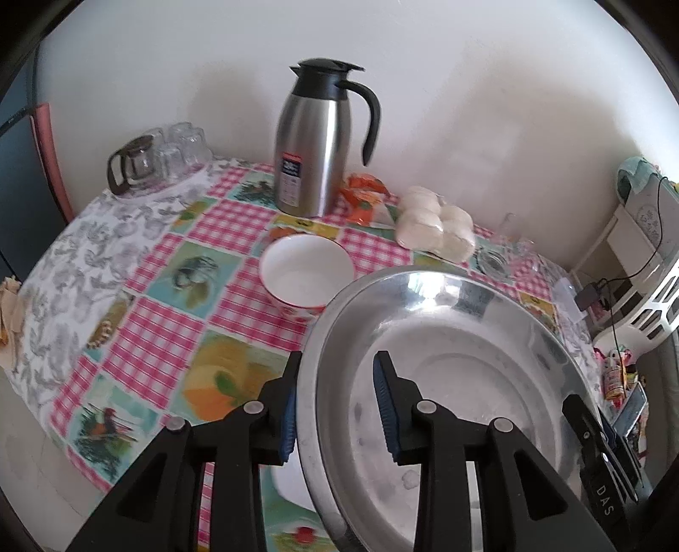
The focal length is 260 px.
Prompt: Pick the nearer of the table at (149, 331) and pixel (237, 418). Answer in a sentence. Write 'skip' for anything that's not in the picture.
Response: The nearer one is pixel (237, 418).

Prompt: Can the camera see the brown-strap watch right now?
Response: No

Prompt: How far does the steel jug lie from the point of view of this shot? (in centimetres) Tell me briefly. Write 'skip' for anything that's not in the picture.
Response: 35.1 centimeters or so.

